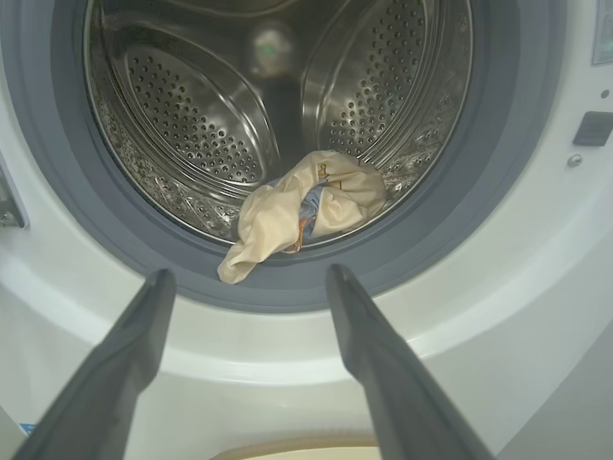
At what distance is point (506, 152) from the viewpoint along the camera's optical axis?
0.799 ft

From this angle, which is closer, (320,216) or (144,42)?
(320,216)

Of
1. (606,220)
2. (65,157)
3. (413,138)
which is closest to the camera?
(65,157)

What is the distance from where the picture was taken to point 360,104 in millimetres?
576

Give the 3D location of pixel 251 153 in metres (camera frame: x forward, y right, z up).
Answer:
(0.592, -0.092, 0.129)

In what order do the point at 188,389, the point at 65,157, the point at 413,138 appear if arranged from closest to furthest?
1. the point at 65,157
2. the point at 188,389
3. the point at 413,138

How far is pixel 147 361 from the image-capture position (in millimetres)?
78

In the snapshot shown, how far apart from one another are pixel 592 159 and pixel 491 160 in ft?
0.229

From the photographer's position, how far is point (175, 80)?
0.528 m

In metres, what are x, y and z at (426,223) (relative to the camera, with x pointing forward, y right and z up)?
(0.290, 0.094, 0.005)

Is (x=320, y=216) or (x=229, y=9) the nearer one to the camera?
(x=320, y=216)

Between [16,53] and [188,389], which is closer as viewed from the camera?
[16,53]

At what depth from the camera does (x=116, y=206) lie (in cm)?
25.1

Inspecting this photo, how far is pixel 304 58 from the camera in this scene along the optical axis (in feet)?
1.722

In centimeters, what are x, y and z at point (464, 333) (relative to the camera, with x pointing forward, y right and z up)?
(31.9, 13.7, -9.1)

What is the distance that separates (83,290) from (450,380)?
348 millimetres

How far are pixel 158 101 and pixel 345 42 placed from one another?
0.986ft

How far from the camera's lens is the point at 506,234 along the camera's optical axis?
0.931ft

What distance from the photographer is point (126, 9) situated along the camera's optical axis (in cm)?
46.3

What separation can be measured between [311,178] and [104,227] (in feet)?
0.668

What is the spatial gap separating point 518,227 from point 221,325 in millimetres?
251

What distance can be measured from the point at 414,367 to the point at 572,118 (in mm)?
242

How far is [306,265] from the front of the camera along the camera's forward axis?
1.063 feet
